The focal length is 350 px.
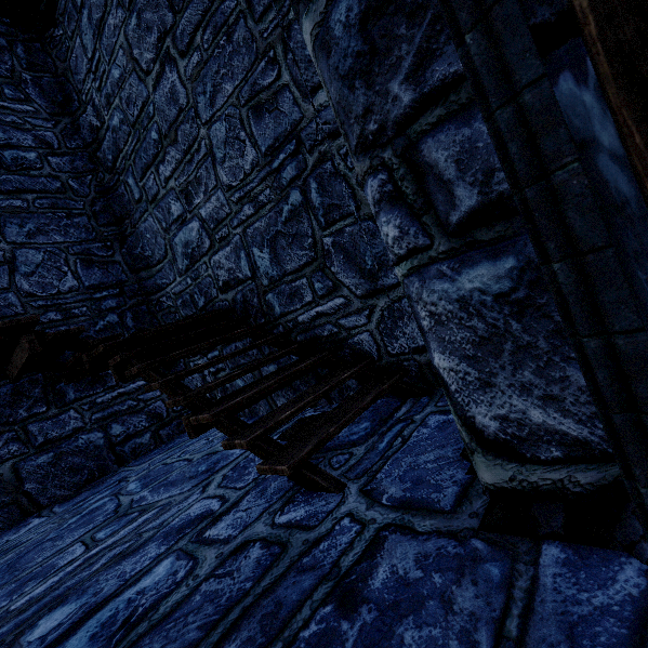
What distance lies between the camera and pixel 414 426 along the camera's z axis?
104 inches

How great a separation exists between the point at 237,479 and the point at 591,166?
3138 mm

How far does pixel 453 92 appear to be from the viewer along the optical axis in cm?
115

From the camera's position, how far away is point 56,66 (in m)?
6.24

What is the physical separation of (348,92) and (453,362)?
1.18 meters

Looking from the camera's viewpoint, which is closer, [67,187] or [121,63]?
[121,63]

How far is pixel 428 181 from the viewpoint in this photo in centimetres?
127

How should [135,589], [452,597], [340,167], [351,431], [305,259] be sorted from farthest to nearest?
1. [305,259]
2. [340,167]
3. [351,431]
4. [135,589]
5. [452,597]

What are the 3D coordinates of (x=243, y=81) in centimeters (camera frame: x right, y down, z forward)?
(-87, -265, 375)

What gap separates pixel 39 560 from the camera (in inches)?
118

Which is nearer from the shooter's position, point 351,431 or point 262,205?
point 351,431

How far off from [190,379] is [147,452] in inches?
53.4

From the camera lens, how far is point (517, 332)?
122 cm

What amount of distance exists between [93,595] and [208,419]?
116cm

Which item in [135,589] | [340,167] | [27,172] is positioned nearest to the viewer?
[135,589]

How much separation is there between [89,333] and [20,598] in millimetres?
4072

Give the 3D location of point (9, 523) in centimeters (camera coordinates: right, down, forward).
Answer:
(-406, 257, 453)

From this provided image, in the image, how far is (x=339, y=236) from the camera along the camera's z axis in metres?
3.51

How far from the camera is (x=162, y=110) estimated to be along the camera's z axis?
4784 millimetres

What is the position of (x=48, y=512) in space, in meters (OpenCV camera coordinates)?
(-3.56, 2.43, 4.53)

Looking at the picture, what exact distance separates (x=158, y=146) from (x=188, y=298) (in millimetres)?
2278

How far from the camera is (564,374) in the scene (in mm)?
1169

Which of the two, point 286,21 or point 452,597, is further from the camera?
point 286,21
